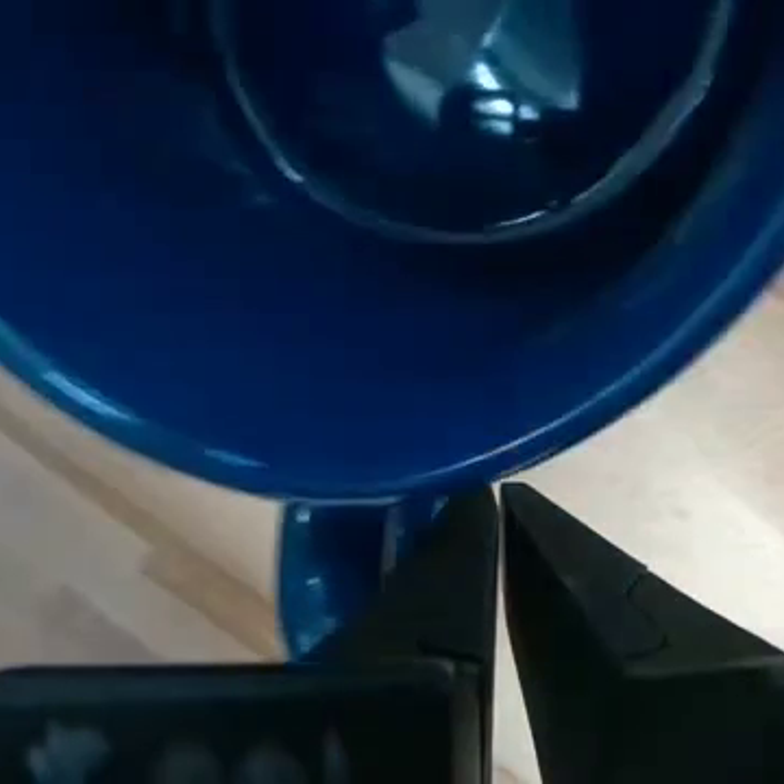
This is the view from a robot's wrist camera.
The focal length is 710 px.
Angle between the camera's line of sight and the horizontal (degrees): 58
